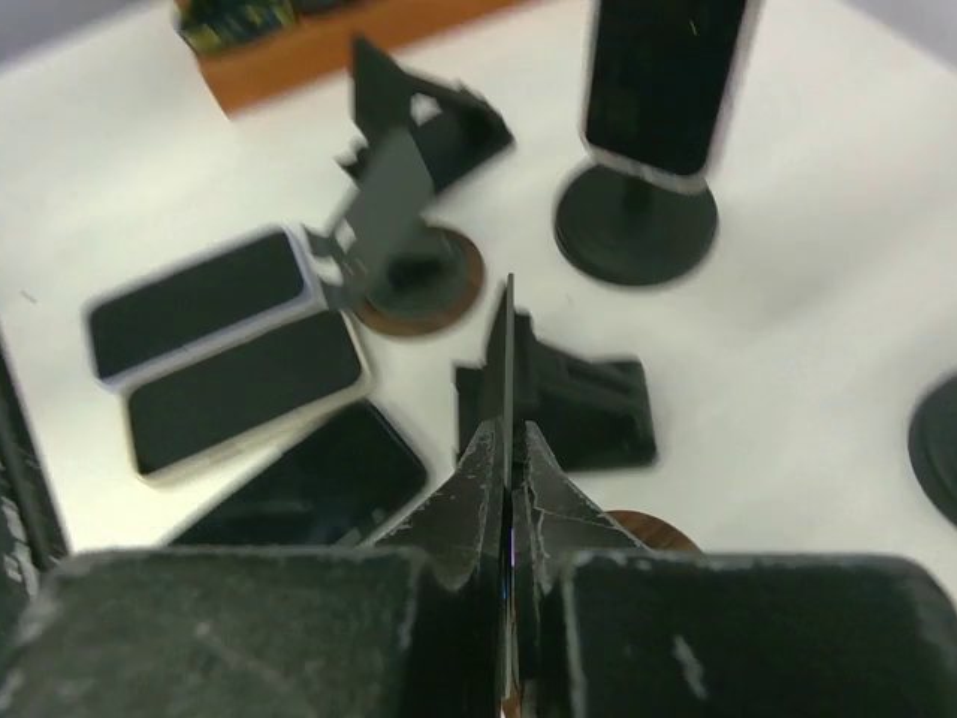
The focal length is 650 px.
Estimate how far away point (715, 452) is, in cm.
37.1
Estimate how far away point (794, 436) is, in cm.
37.2
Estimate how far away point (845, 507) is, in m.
0.351
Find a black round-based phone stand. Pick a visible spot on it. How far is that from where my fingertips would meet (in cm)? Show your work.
Where the fingertips would meet: pixel (510, 434), depth ≈ 15.0 cm
Black round-based phone stand: pixel (637, 231), depth ≈ 43.0 cm
Forward = object depth − fingertip depth = 43.0 − 15.0 = 28.0 cm
Right of the fingertips ≈ 8.2 cm
Down from the fingertips ≈ -10.3 cm
Total distance = √(forward² + right² + down²) = √(28.0² + 8.2² + (-10.3)²) = 30.9 cm
